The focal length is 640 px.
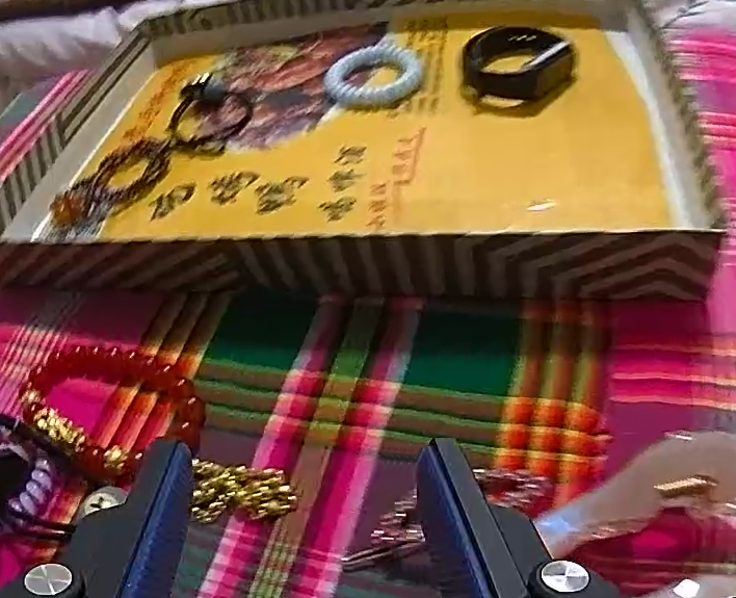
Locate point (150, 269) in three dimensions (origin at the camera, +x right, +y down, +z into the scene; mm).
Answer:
(-88, -12, 250)

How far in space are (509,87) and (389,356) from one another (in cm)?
15.2

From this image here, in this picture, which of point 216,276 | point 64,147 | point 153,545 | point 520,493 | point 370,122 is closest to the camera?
point 153,545

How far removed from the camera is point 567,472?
0.180 metres

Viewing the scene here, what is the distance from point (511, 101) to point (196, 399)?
0.204 metres

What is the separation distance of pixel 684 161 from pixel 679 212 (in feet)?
0.075

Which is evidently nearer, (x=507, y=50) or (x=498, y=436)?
(x=498, y=436)

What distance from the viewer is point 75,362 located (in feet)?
0.791

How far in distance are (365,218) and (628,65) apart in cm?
17.8

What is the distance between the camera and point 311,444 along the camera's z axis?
0.203 meters

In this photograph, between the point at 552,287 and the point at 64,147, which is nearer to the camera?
the point at 552,287

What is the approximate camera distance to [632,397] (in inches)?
7.56

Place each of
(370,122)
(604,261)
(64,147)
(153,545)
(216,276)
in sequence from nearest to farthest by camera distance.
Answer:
(153,545), (604,261), (216,276), (370,122), (64,147)

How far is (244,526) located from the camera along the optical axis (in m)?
0.187

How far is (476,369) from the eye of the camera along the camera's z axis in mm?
211

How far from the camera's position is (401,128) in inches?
11.86

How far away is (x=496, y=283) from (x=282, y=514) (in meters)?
0.105

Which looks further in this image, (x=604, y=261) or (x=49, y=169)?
(x=49, y=169)

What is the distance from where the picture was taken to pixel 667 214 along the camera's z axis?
23.8 centimetres

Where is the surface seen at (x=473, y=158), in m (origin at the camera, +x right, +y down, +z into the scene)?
(0.047, -0.062, 0.278)

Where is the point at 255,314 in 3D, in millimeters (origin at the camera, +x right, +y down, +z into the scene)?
(-44, 6, 246)

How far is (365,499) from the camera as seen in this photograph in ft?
0.613
